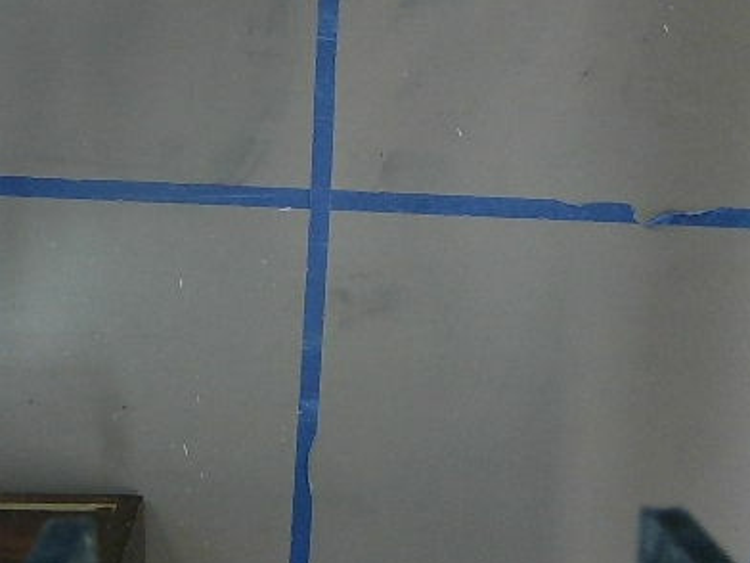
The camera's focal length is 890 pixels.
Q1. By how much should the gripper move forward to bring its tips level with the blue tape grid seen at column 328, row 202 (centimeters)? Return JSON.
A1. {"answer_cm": 27.6}

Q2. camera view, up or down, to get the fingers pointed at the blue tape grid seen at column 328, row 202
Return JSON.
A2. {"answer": "up"}

